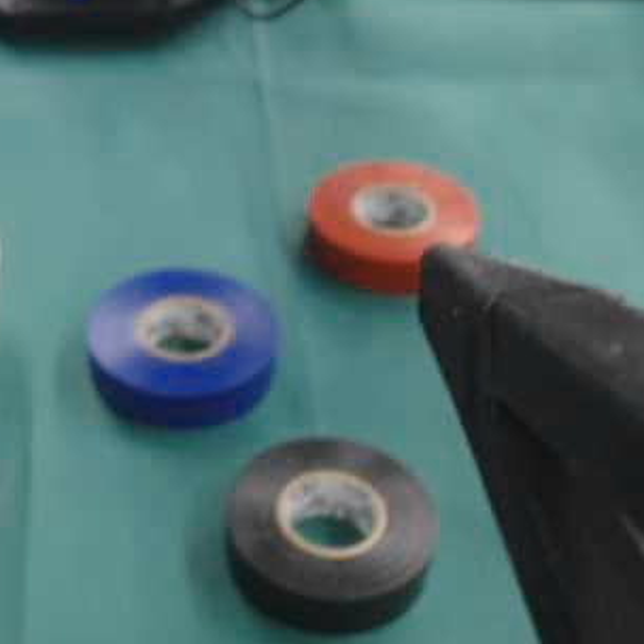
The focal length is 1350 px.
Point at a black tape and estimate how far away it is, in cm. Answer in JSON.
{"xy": [332, 528], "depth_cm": 47.3}
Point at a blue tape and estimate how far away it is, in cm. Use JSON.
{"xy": [156, 379], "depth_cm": 50.5}
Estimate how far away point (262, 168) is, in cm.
65.4
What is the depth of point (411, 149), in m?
0.67
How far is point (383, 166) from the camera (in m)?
0.63
